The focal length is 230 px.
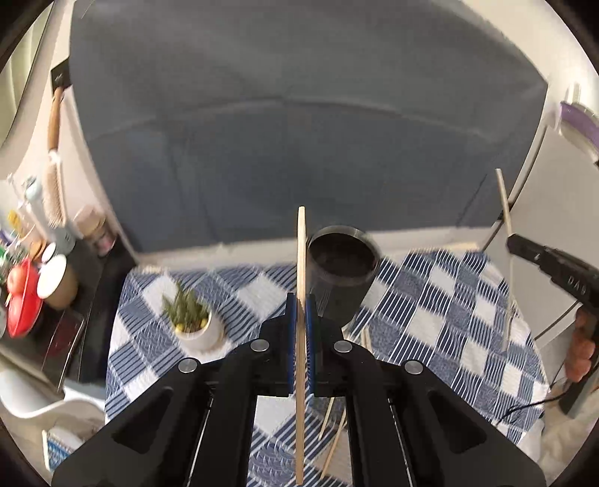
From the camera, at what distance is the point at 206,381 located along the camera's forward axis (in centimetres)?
6.6

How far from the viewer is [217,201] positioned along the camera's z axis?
42.5cm

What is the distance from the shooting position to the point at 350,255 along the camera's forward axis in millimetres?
359

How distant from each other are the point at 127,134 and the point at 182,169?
131mm

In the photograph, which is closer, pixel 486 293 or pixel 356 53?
pixel 356 53

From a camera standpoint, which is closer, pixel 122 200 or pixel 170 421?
pixel 170 421

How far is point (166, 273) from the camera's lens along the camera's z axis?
17.47 inches

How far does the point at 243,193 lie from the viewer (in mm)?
422

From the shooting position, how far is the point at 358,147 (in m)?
0.388

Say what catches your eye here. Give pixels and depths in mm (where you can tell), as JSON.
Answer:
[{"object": "checked counter", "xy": [449, 307], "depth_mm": 431}, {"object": "dark cup", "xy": [342, 274]}]

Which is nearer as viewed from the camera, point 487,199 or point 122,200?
point 122,200

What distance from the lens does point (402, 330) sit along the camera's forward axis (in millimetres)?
397

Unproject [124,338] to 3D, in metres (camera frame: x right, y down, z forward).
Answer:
(-0.342, 0.185, 0.328)

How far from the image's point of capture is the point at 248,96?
11.53 inches

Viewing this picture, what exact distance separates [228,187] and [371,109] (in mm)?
295

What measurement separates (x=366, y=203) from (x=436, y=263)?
249mm

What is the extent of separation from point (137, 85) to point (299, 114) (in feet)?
0.906

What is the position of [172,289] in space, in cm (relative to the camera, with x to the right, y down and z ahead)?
(-26.0, 9.4, 41.9)
